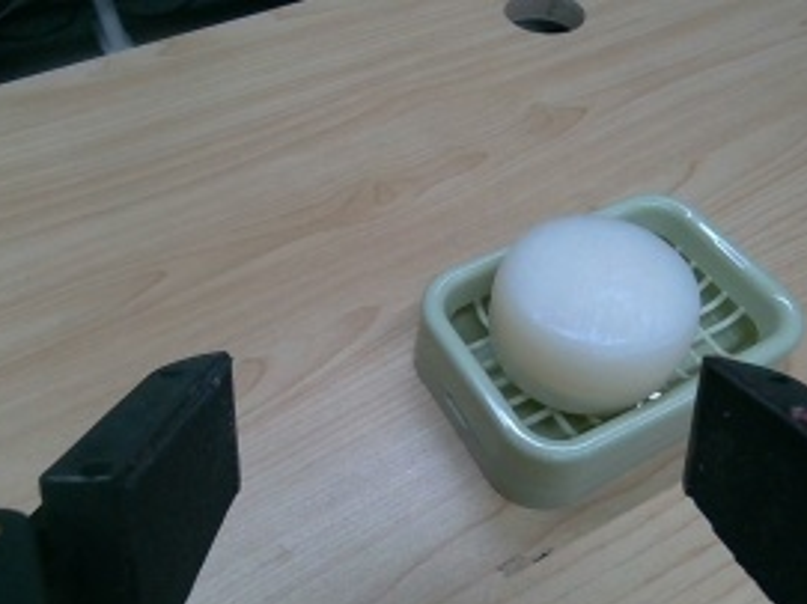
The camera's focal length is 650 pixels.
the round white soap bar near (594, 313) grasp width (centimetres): 6.5
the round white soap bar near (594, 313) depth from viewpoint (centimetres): 19.5
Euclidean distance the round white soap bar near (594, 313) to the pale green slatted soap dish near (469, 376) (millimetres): 43
